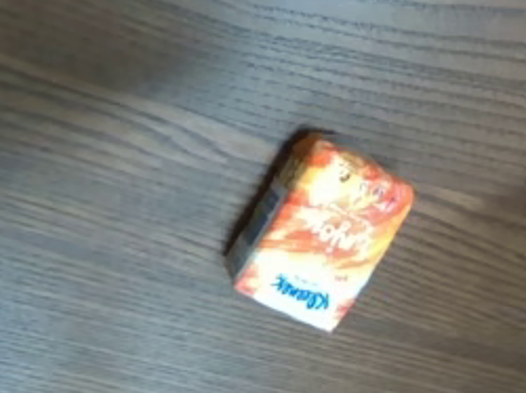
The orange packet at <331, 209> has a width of 0.057 m.
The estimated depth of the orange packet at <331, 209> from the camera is 0.284 m.
